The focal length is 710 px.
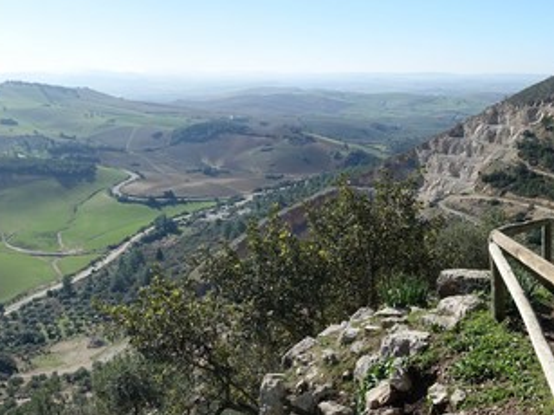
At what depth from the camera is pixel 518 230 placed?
13648 millimetres

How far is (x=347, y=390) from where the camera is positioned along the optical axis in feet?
38.1

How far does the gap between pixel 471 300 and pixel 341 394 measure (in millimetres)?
2789

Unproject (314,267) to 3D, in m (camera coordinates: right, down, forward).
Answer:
(0.89, 1.53, 18.61)

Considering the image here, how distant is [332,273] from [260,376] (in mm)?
3345

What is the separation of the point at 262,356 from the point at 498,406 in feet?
31.2

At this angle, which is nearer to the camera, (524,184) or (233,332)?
(233,332)

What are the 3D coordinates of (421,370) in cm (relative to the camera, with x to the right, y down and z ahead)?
(198, 230, 1058)

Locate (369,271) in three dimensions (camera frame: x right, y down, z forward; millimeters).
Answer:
(2310, 1657, 19295)

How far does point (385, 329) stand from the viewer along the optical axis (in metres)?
13.0

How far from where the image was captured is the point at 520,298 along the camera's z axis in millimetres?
9096

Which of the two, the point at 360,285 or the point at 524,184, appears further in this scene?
the point at 524,184

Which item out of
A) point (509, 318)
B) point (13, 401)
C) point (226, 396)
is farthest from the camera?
point (13, 401)

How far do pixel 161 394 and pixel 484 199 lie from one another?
208 feet

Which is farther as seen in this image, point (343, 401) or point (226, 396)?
point (226, 396)

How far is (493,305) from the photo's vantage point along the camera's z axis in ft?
37.5

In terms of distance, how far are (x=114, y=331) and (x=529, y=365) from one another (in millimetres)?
10820

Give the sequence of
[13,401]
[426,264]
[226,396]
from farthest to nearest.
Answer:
1. [13,401]
2. [426,264]
3. [226,396]

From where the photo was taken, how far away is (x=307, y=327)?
1860cm

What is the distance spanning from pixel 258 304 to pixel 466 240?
13750 millimetres

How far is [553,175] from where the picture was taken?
78.6 meters

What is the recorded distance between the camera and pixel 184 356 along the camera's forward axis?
16409mm

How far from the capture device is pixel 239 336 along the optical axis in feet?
58.0
